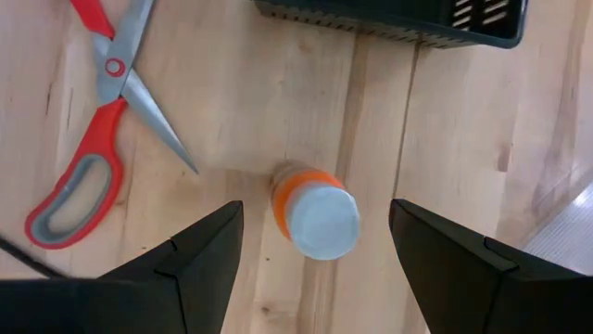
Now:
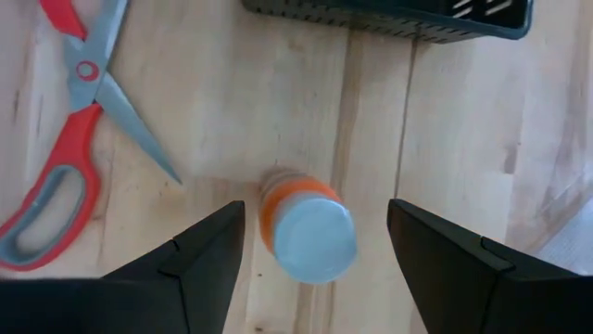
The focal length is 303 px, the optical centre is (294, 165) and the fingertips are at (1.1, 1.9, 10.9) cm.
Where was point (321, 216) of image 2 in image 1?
[329, 203]
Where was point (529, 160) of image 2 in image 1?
[521, 160]
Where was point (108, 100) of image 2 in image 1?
[133, 95]
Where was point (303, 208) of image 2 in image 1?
[313, 196]
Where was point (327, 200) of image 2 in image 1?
[334, 188]
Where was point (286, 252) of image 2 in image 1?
[299, 232]
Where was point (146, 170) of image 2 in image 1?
[166, 159]
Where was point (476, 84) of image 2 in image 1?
[473, 88]
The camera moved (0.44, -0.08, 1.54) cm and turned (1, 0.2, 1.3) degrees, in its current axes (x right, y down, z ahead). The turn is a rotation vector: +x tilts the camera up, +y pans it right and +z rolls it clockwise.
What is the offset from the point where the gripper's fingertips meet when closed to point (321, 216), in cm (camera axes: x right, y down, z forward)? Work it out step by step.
Match in image 1: (329, 203)
Lens distortion: small
Corrected for the turn = (329, 203) rotated by (-1, -0.2, -1.3) degrees = (329, 208)
Shift in x = 329 - 321 = 8 px, too small to triangulate
Depth by eye ~ 9.0 cm
Right of the camera = (x - centre x) * depth / focal length = (321 - 294) * 9.0 / 303 = 0.8 cm
Down from the camera = (y - centre y) * depth / focal length = (216 - 165) * 9.0 / 303 = 1.5 cm
Offset = (right, down, depth) - fingertips = (0.8, 1.5, 9.0) - (1.1, 1.9, 10.9) = (-0.3, -0.4, -1.9) cm
Is that point where the fingertips would close? yes
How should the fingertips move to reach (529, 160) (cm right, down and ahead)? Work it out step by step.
Match in image 1: (521, 160)
Lens distortion: small
Corrected for the turn = (521, 160) rotated by (-1, -0.2, -1.3) degrees = (519, 160)
Shift in x = 519 - 529 = -10 px
Pixels from centre = 519 - 294 = 225 px
Depth = (focal length * move right - pixels from centre * move ahead) / shift = (303 * 0.44 - 225 * 1.54) / (-10) = (133.32 - 346.5) / (-10) = -213.18 / (-10) = 21.3 cm
Right of the camera ~ 16.8 cm
Down from the camera ~ -0.3 cm
Offset = (right, down, depth) - fingertips = (16.8, -0.3, 21.3) - (1.1, 1.9, 10.9) = (15.7, -2.2, 10.4) cm
Is that point where the fingertips would close? no
